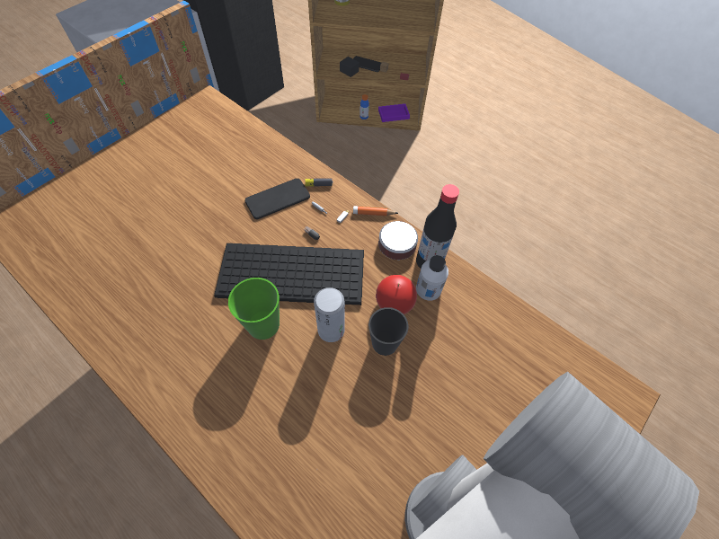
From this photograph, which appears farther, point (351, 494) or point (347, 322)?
point (347, 322)

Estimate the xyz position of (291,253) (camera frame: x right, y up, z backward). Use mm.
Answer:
(-146, 34, -957)

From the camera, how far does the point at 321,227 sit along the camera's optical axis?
101.5 cm

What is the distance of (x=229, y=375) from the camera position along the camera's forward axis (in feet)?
2.74

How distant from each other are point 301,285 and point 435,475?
43.4 cm

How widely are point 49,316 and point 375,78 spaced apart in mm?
1689

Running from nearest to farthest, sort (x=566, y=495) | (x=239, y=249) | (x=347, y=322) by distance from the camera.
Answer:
(x=566, y=495)
(x=347, y=322)
(x=239, y=249)

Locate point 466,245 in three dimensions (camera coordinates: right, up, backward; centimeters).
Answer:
(46.1, 10.3, -192.8)

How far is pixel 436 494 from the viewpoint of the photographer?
1.855 ft

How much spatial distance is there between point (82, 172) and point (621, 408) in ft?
4.21

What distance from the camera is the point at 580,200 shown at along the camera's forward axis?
6.806 ft

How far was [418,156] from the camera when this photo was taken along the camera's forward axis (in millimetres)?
2193

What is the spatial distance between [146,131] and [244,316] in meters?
0.64

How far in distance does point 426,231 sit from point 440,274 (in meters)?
0.09

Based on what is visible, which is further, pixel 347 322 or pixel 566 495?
pixel 347 322

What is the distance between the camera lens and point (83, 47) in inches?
71.26

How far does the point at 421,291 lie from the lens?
909 mm

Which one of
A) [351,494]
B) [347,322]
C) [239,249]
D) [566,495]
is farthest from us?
[239,249]

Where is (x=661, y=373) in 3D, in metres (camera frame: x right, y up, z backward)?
(1.124, -0.386, -1.655)

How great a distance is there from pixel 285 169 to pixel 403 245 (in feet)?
1.22

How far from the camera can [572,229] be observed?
1.99 metres

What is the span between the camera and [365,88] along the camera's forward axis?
92.89 inches

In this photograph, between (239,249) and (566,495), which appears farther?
(239,249)
